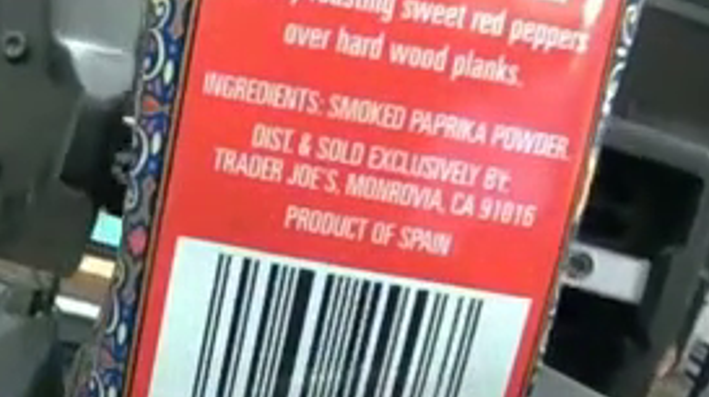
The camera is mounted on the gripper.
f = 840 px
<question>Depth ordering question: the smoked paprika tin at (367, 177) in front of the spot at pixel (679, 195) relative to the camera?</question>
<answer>Yes.</answer>
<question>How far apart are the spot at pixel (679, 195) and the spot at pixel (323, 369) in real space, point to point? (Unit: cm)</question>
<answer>14cm.</answer>
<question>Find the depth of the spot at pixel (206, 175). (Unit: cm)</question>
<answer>7cm.</answer>
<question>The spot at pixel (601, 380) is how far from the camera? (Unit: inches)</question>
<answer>8in.</answer>
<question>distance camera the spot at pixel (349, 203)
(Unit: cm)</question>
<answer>7cm.</answer>
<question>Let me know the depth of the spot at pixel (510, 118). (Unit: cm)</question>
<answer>7cm.</answer>
